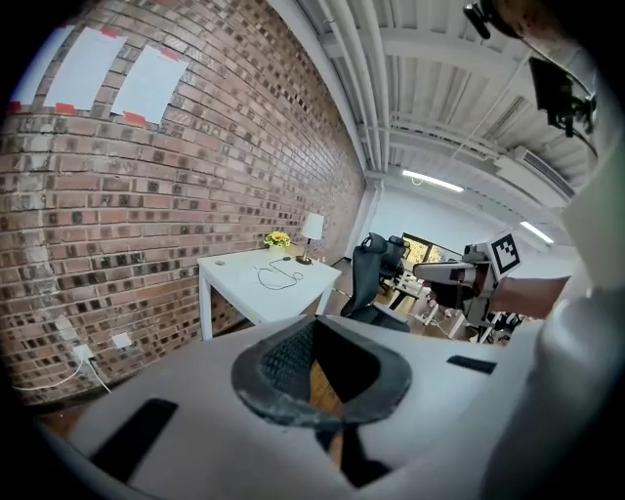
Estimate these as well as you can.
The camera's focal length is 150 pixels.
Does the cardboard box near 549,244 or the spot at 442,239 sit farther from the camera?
not in this picture

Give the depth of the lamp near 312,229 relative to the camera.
1.04 m

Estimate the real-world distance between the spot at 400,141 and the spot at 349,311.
2.63 m

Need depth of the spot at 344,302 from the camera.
2.12 m

